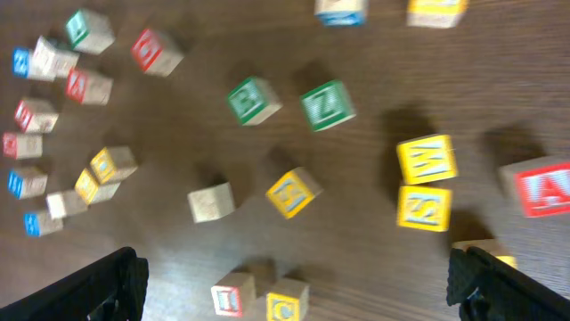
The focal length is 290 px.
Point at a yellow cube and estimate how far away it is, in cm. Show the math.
Pixel: (426, 156)
Opposite edges: (422, 137), (431, 181)
Apparent size = sqrt((431 - 422)^2 + (181 - 137)^2) = 45 px
Real size: about 3.1 cm
Depth = focal length * real size / apparent size = 290 * 3.1 / 45 = 20.0 cm
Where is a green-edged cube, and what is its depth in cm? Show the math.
Pixel: (254, 102)
Opposite edges: (236, 114), (270, 88)
Apparent size = sqrt((270 - 236)^2 + (114 - 88)^2) = 43 px
Real size: about 3.8 cm
Depth = focal length * real size / apparent size = 290 * 3.8 / 43 = 25.6 cm
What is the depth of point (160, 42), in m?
0.278
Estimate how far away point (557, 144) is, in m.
0.196
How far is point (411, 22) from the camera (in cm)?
21.9
